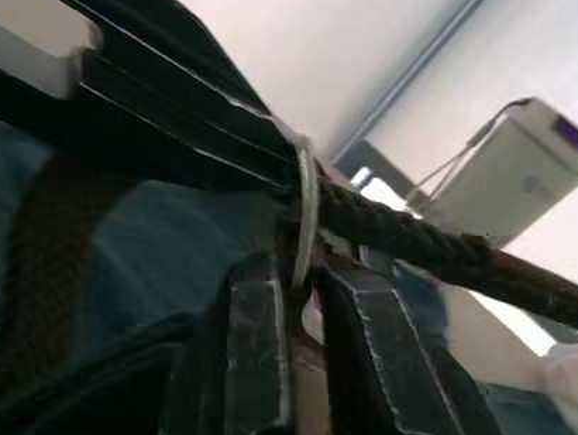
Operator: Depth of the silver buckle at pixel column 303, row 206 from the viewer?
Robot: 10.5 centimeters.
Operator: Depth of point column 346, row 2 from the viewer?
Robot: 80.6 centimeters.
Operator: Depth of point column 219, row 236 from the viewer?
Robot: 32.4 centimeters.
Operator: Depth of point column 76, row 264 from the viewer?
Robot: 11.3 centimeters.
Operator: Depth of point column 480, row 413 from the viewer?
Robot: 6.6 centimeters.
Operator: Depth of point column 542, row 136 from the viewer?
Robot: 46.6 centimeters.
